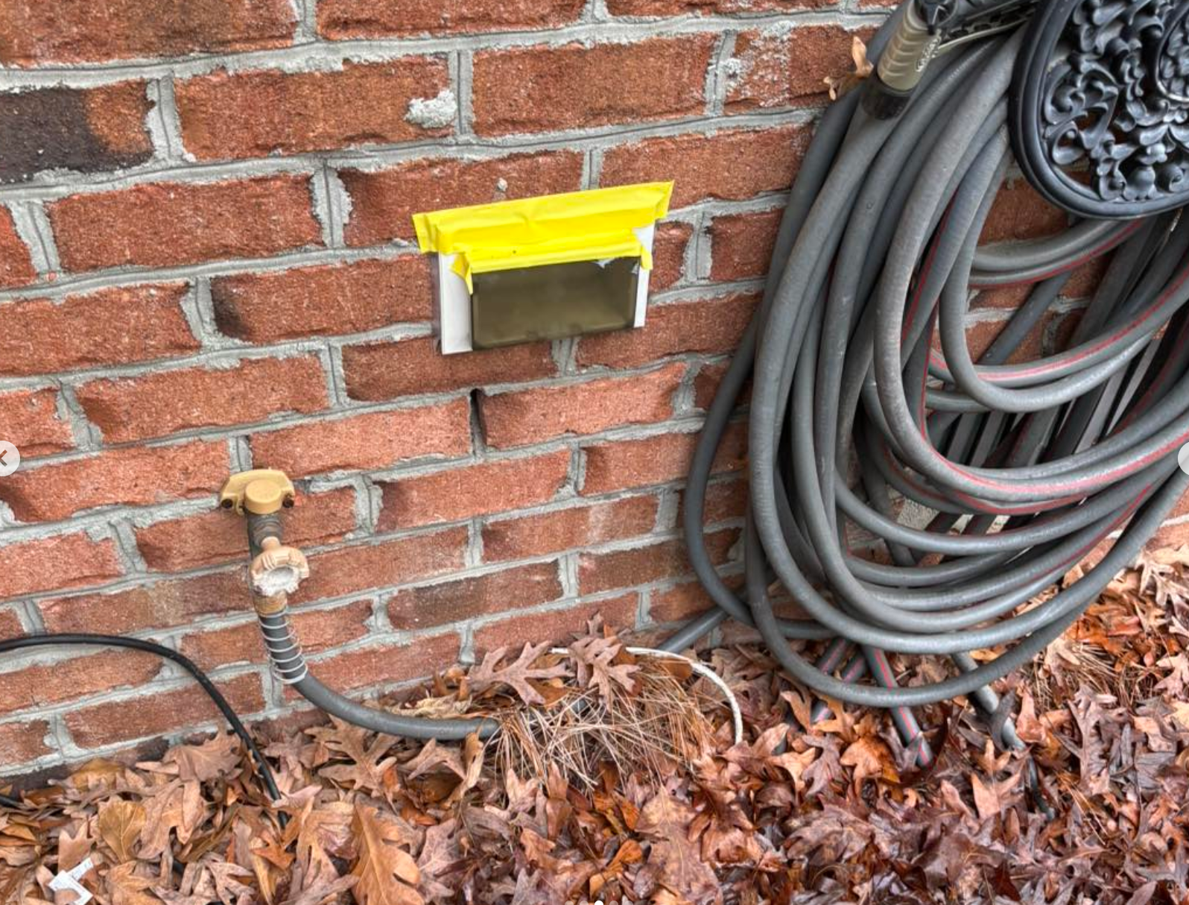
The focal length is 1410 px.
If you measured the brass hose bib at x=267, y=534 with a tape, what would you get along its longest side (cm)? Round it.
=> About 12 centimeters.
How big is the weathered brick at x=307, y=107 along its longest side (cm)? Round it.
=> About 19 centimeters.
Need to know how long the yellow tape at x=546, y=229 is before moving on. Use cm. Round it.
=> About 19 centimeters.
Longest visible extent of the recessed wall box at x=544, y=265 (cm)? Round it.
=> About 17 centimeters.
